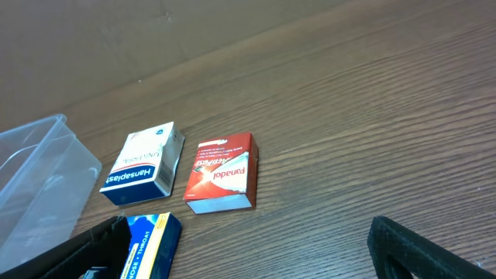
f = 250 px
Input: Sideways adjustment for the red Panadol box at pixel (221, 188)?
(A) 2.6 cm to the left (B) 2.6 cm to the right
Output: A
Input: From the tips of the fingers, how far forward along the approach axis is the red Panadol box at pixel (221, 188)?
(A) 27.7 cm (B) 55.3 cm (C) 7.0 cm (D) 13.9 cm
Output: D
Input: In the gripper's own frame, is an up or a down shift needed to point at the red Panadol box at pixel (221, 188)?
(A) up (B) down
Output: B
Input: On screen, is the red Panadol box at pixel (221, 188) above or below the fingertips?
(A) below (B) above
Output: B
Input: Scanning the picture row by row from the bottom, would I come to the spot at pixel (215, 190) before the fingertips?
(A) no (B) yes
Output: A
